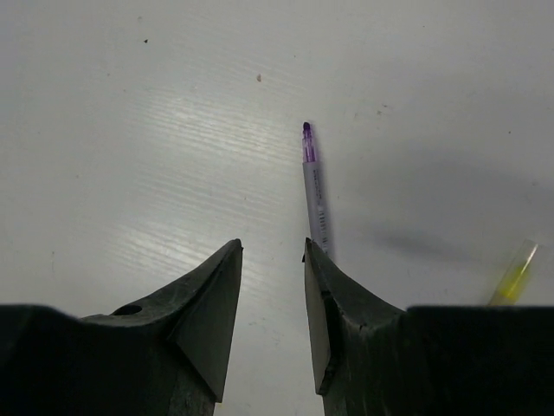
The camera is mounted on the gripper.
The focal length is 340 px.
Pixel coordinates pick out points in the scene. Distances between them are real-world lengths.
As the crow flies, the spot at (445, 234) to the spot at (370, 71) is 11.4 centimetres.
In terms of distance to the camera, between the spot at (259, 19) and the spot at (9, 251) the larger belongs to the spot at (9, 251).
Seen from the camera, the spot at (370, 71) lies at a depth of 21.2 centimetres.
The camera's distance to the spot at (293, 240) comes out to 23.2 centimetres.
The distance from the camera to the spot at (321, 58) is 21.4 centimetres.
